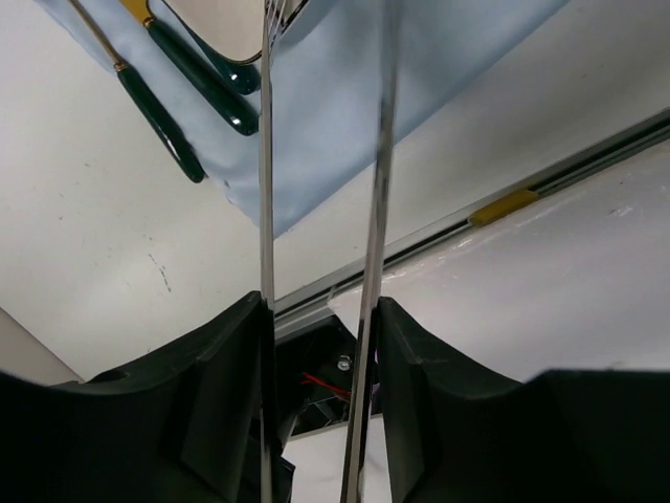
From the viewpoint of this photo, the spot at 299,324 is 0.335 m away.
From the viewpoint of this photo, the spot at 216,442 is 0.092 m away.
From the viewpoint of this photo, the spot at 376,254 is 0.279 m away.
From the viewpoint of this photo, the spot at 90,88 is 0.279 m away.
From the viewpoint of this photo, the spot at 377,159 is 0.240 m away.
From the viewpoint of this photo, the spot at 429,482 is 0.072 m away.
